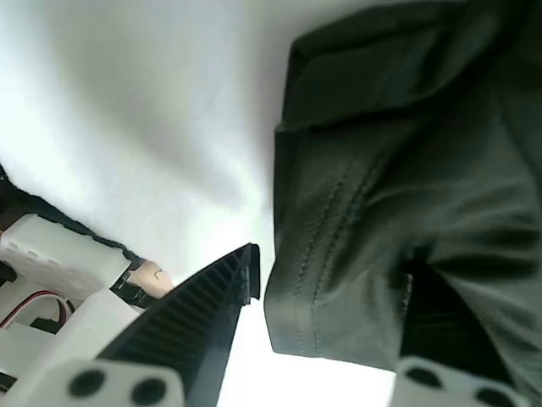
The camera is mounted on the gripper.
Compute the depth of pixel (182, 257) in camera coordinates. Use centimeters.
15.8 centimetres

Report the depth value at pixel (235, 203). Use centimeters.
12.7 centimetres

What depth would a depth sensor at the camera report for pixel (445, 119), in centimeters?
8.2 centimetres

In terms of distance to the camera, which is greater: pixel (172, 153) or pixel (30, 140)?
pixel (30, 140)

Give me the depth of pixel (298, 119). Use centimeters.
9.4 centimetres

Depth reading at pixel (201, 52), in centimeters?
9.6 centimetres

